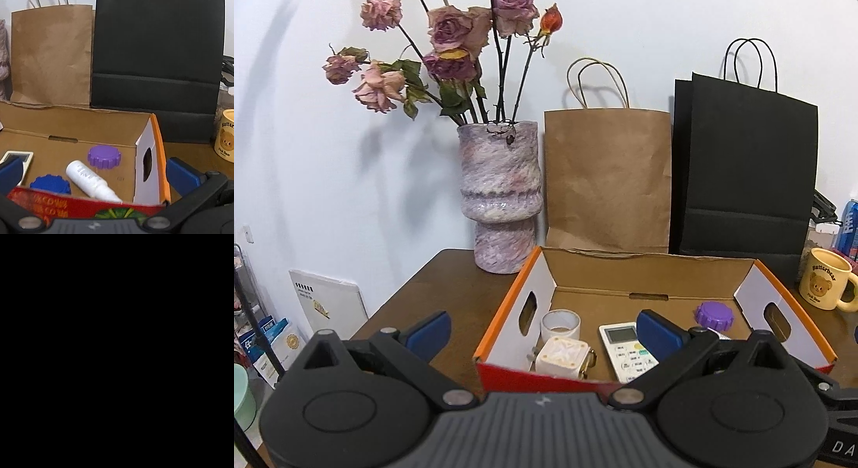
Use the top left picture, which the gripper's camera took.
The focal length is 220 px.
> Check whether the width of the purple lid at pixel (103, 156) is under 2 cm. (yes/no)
no
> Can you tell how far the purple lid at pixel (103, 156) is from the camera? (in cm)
33.7 cm
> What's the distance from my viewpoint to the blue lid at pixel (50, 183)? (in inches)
10.4 in
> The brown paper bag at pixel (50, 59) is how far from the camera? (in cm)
46.0 cm
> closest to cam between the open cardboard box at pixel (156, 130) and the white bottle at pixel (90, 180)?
the white bottle
